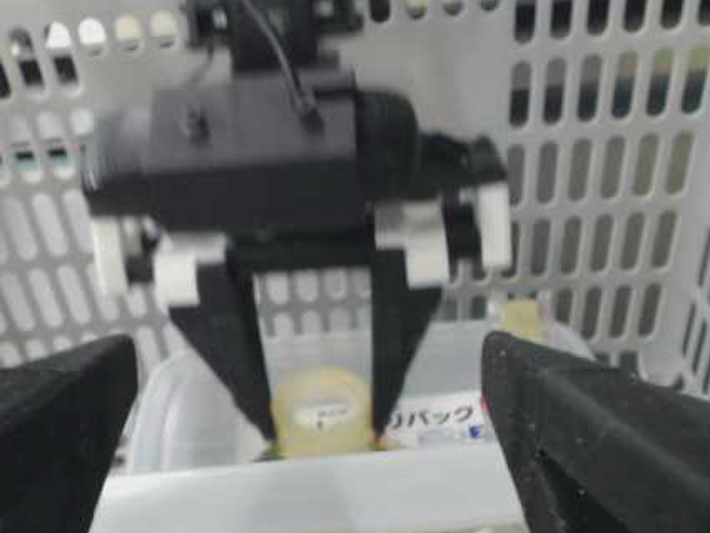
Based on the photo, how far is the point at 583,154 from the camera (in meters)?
0.481

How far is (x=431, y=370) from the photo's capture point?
441mm

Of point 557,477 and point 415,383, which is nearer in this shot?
point 557,477

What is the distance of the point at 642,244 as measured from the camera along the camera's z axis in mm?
488

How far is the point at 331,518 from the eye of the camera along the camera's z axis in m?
0.203

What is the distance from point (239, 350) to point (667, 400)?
0.813 feet

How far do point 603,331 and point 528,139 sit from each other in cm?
10.7

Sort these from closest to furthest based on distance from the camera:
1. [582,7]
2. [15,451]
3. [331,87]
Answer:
1. [15,451]
2. [331,87]
3. [582,7]

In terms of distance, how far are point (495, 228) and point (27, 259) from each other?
0.775 ft

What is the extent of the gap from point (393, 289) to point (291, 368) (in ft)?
0.400

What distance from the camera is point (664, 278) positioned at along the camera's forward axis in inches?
19.59

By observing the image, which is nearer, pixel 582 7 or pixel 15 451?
pixel 15 451

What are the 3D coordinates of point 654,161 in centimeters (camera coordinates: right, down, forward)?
(12.9, -4.5, 48.2)

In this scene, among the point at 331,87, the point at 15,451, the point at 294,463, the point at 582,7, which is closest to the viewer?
the point at 15,451

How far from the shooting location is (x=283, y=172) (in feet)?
0.942

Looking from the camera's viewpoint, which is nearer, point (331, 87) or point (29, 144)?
point (331, 87)

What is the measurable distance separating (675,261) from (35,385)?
41.2cm

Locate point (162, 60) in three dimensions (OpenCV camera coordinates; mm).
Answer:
(-77, -82, 434)

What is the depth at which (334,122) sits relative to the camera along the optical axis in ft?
0.951

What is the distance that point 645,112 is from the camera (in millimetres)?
455

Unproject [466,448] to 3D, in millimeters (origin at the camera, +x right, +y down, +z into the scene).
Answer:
(22, 35, 211)

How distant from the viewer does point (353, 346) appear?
455 mm

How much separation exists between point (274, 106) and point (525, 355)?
0.173 meters
